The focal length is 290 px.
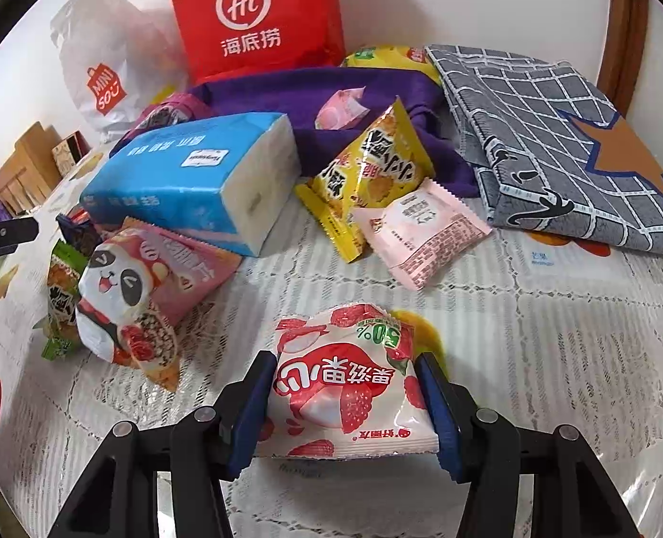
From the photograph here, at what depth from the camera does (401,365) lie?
0.310 feet

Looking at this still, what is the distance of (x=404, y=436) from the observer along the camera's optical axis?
76mm

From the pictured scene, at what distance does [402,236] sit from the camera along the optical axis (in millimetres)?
142

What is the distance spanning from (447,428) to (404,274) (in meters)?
0.079

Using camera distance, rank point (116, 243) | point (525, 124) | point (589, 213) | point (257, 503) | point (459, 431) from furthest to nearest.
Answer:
point (525, 124) → point (589, 213) → point (116, 243) → point (257, 503) → point (459, 431)

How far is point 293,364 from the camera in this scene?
0.319ft

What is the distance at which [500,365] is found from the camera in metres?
0.113

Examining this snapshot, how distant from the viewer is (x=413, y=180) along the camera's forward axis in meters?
0.170

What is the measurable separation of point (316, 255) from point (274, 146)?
0.234 feet

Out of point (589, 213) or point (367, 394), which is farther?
point (589, 213)

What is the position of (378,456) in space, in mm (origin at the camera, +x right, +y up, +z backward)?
(13, -55, -73)

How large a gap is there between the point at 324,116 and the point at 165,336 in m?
0.229

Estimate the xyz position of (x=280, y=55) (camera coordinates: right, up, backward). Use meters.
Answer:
(-0.073, 0.288, -0.316)

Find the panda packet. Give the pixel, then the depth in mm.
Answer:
(125, 302), 97 mm

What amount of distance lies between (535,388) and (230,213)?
0.167m

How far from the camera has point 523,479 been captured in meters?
0.079

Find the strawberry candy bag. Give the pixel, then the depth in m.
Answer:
(345, 382), 0.088 m

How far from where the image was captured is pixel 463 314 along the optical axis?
0.131m

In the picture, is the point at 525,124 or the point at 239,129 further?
the point at 525,124
